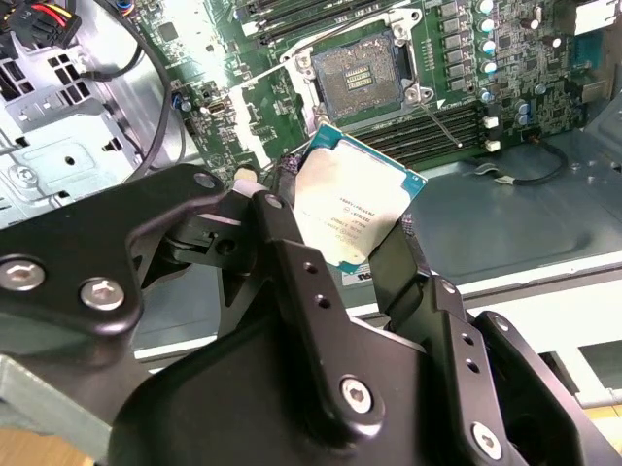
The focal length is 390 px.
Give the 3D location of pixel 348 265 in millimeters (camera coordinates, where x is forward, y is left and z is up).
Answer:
(162, -16, -15)

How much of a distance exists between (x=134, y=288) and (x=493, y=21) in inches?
11.47

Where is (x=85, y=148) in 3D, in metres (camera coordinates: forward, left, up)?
(0.237, 0.140, 0.052)

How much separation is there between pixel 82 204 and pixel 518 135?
1.062ft

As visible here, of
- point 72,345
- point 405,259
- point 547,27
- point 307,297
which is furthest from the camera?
point 547,27

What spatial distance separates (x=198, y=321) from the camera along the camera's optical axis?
253 millimetres

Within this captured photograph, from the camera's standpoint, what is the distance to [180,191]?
96 millimetres

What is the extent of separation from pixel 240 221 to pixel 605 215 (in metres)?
0.227

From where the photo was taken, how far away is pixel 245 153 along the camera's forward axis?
32.6 cm

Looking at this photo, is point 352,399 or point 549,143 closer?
point 352,399

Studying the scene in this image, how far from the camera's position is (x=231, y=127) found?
313 millimetres

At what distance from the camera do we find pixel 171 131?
0.330 m

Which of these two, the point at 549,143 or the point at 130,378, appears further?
the point at 549,143

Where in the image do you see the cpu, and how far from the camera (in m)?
(357, 206), 0.149 m

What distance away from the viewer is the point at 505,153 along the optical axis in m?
0.311

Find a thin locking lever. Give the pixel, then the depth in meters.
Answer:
(446, 131), 0.307 meters

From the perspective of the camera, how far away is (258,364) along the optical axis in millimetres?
67

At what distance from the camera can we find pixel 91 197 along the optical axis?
80mm

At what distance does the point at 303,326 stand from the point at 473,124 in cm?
28.5
